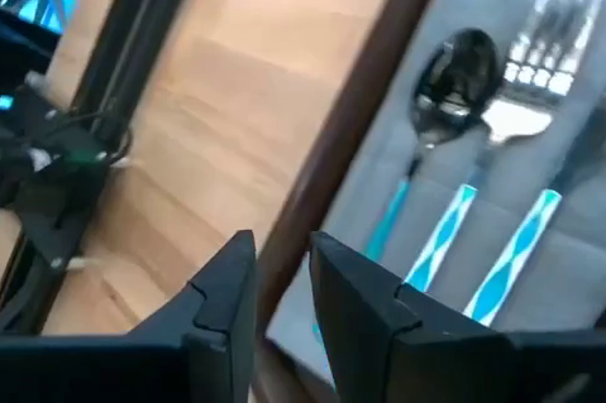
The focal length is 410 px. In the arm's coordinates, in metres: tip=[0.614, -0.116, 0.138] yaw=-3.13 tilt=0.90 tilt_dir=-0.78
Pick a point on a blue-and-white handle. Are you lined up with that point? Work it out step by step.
Blue-and-white handle: at (487, 301)
Spot straight below the gripper: (435, 259)
Offset right in the image ≈ 0.020 m
Offset up in the image ≈ -0.018 m
Image right, in the arm's axes = (cos(yaw), sin(yaw)) = (cos(-3.13), sin(-3.13)) = (-1.000, -0.012)
Image up, in the arm's axes = (-sin(yaw), cos(yaw)) = (0.012, -1.000)
Move = offset right × image right + offset up × image up = 0.020 × (-1.000, -0.012) + (-0.018) × (0.012, -1.000) = (-0.020, 0.018) m
Goal = tip + move = (0.614, -0.116) + (-0.020, 0.018) = (0.594, -0.098) m
Length of the move = √((-0.020)² + 0.018²) = 0.027 m
Lined up (within 0.02 m)? 0.027 ≥ 0.02, so no
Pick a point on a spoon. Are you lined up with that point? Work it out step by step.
Spoon: at (459, 78)
Spot straight below the gripper: (435, 259)
Offset right in the image ≈ 0.022 m
Offset up in the image ≈ 0.083 m
Image right, in the arm's axes = (cos(yaw), sin(yaw)) = (cos(-3.13), sin(-3.13)) = (-1.000, -0.012)
Image up, in the arm's axes = (-sin(yaw), cos(yaw)) = (0.012, -1.000)
Move = offset right × image right + offset up × image up = 0.022 × (-1.000, -0.012) + 0.083 × (0.012, -1.000) = (-0.021, -0.083) m
Goal = tip + move = (0.614, -0.116) + (-0.021, -0.083) = (0.593, -0.199) m
Length of the move = √((-0.021)² + (-0.083)²) = 0.086 m
Lined up (within 0.02 m)? 0.086 ≥ 0.02, so no
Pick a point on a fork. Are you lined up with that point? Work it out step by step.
Fork: at (547, 51)
Spot straight below the gripper: (435, 259)
Offset right in the image ≈ 0.056 m
Offset up in the image ≈ 0.089 m
Image right, in the arm's axes = (cos(yaw), sin(yaw)) = (cos(-3.13), sin(-3.13)) = (-1.000, -0.012)
Image up, in the arm's axes = (-sin(yaw), cos(yaw)) = (0.012, -1.000)
Move = offset right × image right + offset up × image up = 0.056 × (-1.000, -0.012) + 0.089 × (0.012, -1.000) = (-0.055, -0.090) m
Goal = tip + move = (0.614, -0.116) + (-0.055, -0.090) = (0.559, -0.206) m
Length of the move = √((-0.055)² + (-0.090)²) = 0.105 m
Lined up (within 0.02 m)? 0.105 ≥ 0.02, so no
